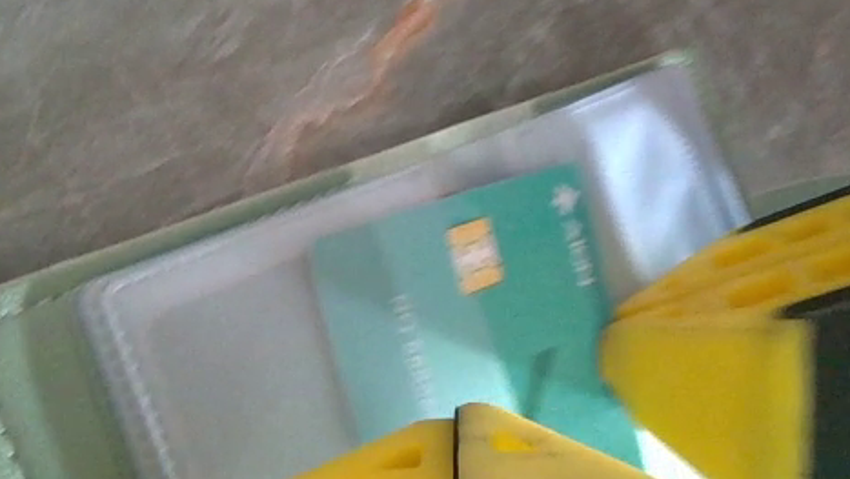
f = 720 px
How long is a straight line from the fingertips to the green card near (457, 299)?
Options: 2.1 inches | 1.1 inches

1.1 inches

